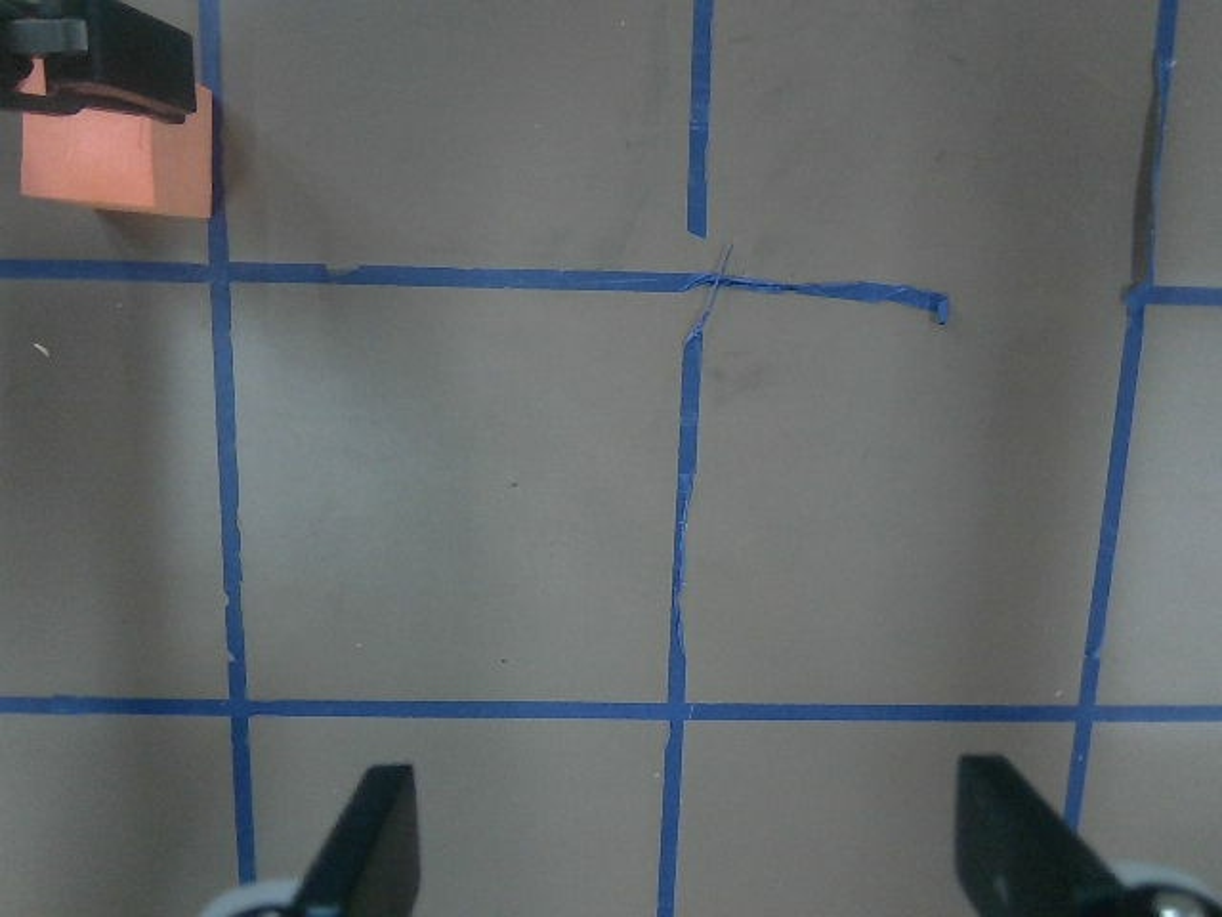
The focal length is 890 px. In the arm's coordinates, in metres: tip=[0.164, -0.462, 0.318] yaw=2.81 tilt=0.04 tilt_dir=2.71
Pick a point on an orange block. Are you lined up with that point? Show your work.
Orange block: pixel (104, 161)
Going straight down, the gripper lands at: (618, 507)
Error right in the picture ~ -0.220 m
Error up in the picture ~ 0.170 m
Picture right, in the arm's axes = (cos(yaw), sin(yaw)) = (cos(2.81), sin(2.81)) = (-0.946, 0.326)
Picture up, in the arm's axes = (-sin(yaw), cos(yaw)) = (-0.326, -0.946)
Move = error right * picture right + error up * picture up = -0.220 * (-0.946, 0.326) + 0.170 * (-0.326, -0.946) = (0.153, -0.233) m
New position = tip + move = (0.164, -0.462) + (0.153, -0.233) = (0.317, -0.695) m
Distance to move = sqrt(0.153**2 + (-0.233)**2) = 0.279 m
Lined up (within 0.02 m)? 0.279 >= 0.02, so no
